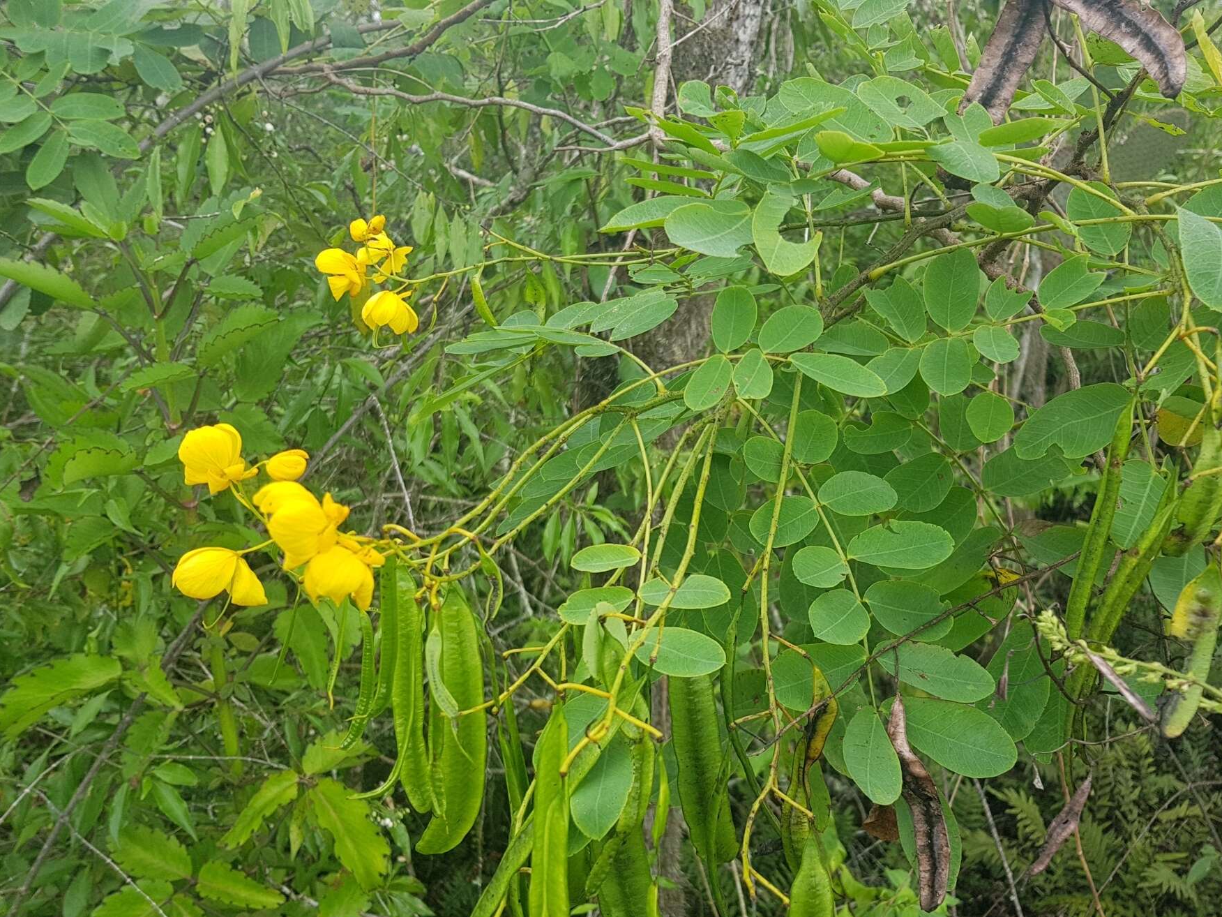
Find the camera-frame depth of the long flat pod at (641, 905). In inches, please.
~18.2 inches.
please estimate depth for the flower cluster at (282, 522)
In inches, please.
~19.1 inches.
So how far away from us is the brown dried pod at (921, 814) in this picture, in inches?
~20.3 inches.
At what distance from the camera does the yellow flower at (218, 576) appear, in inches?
~21.8 inches.
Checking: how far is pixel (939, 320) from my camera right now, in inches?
~23.8 inches.
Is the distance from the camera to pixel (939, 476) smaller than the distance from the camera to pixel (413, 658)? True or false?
False.
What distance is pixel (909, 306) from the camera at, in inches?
~24.1 inches.
